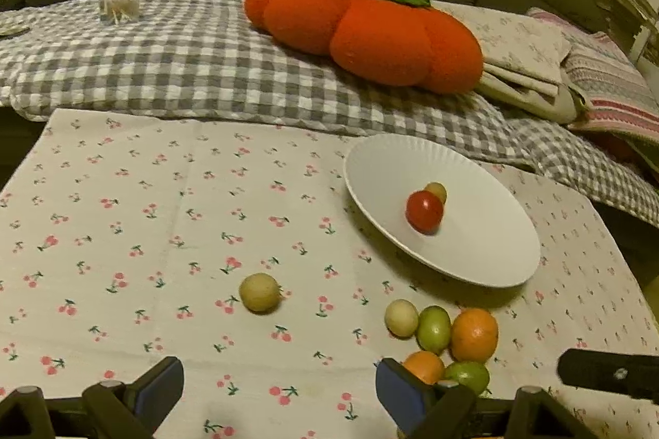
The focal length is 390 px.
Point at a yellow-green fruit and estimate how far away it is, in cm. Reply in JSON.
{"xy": [260, 288], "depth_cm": 25.9}
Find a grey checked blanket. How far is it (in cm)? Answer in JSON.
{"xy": [194, 57], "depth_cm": 40.2}
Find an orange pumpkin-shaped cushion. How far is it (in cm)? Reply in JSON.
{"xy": [389, 43], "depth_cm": 38.1}
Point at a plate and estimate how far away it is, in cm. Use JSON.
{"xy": [487, 244], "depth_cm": 34.5}
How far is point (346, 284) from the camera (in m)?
0.294
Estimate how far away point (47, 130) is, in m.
0.356
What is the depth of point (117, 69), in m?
0.381
